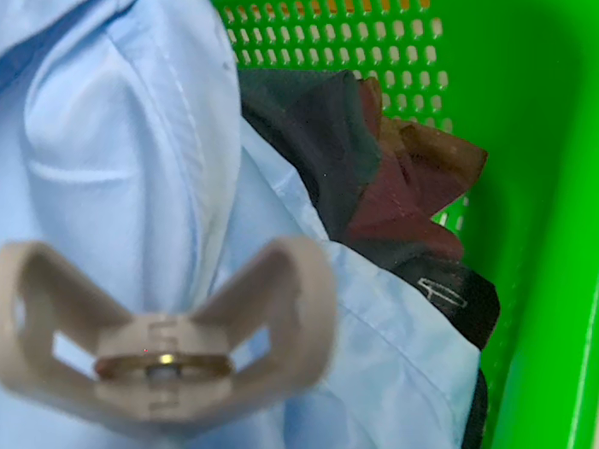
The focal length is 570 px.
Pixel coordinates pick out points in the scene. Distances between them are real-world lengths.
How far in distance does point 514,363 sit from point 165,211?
0.10m

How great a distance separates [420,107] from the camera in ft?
0.90

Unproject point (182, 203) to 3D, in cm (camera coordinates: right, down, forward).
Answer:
(-2.2, -0.4, 10.6)

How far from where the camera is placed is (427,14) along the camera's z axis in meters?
0.24

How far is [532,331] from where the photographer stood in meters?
0.16

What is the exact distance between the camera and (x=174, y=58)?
0.11m

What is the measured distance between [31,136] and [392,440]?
10.6cm

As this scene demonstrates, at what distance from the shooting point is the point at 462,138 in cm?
27.7

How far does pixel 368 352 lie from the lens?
157mm

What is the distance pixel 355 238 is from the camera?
220mm

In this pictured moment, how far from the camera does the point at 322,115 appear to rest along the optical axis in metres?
0.22

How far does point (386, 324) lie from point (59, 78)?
10.5cm

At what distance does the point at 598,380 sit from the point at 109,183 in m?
0.11

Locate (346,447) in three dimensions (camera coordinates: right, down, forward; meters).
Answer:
(0.008, 0.042, 0.122)

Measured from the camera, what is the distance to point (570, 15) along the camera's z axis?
195 mm

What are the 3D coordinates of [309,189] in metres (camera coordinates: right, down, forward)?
(0.001, -0.011, 0.205)
